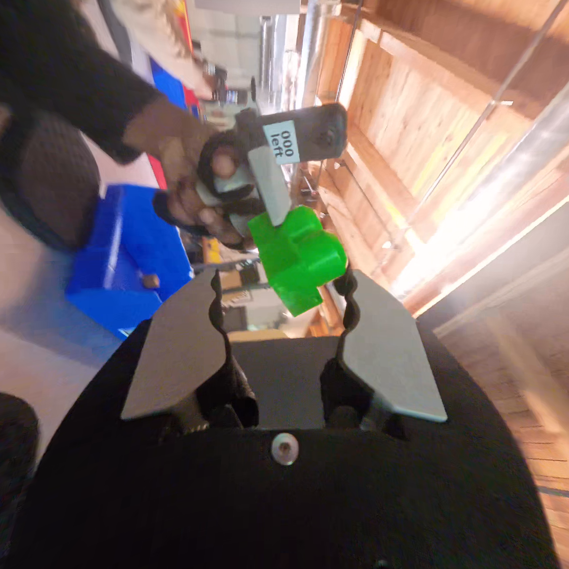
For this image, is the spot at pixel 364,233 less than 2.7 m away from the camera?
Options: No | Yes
No
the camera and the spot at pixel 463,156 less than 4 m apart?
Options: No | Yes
Yes
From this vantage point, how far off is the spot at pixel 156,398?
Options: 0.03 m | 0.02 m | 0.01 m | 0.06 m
0.06 m
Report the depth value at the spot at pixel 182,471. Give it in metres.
0.05 m
